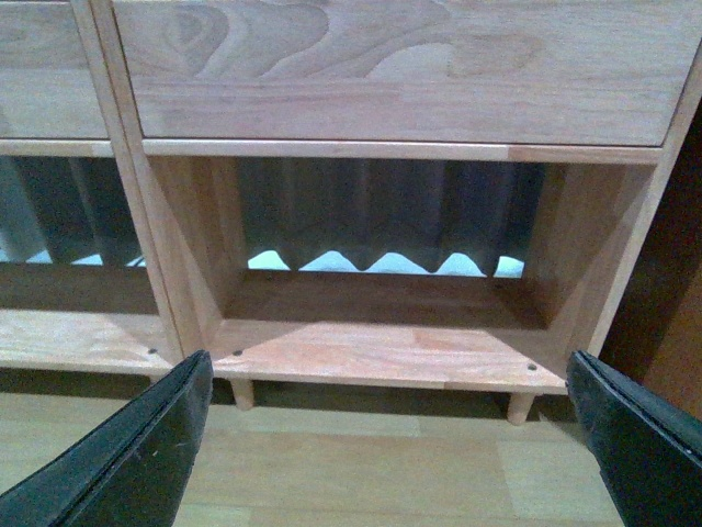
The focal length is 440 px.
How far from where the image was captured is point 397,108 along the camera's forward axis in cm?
42.1

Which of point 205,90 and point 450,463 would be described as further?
point 450,463

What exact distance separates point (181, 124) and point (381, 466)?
1.833 feet

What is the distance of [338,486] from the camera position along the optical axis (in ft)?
2.134

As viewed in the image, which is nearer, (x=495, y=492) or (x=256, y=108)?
(x=256, y=108)

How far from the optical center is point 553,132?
42.8cm

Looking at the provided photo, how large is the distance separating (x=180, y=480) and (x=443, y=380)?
23.50 inches

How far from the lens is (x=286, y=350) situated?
70.5 centimetres

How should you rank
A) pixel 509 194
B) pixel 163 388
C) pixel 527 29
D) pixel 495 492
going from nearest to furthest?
pixel 163 388
pixel 527 29
pixel 495 492
pixel 509 194

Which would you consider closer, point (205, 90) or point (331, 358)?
point (205, 90)

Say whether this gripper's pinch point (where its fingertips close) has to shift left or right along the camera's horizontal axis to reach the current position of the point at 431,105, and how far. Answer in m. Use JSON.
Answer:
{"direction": "right", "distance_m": 0.070}

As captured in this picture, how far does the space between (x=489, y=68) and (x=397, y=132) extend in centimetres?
10.1

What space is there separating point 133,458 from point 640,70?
48.7 centimetres

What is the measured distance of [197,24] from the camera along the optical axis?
39.4 cm

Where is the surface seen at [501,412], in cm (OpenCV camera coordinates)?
(26.7, 25.4, 76.9)

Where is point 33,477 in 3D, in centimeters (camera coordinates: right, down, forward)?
(-4.7, 3.1, 6.4)

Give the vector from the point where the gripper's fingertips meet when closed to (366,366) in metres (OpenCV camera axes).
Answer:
(0.017, 0.127, 0.572)

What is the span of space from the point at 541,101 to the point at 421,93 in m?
0.114

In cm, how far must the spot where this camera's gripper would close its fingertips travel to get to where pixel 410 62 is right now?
36.8

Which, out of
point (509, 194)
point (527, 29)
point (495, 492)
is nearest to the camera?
point (527, 29)

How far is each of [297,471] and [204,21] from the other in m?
0.610

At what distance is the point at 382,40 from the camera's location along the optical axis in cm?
39.0

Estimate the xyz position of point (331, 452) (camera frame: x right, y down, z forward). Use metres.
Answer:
(-0.031, 0.297, 0.701)

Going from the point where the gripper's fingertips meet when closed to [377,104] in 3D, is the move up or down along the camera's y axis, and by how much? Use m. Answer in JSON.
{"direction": "up", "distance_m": 0.180}

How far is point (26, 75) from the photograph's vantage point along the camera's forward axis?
42.7cm

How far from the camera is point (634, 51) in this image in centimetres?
38.4

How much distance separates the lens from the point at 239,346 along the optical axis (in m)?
0.713
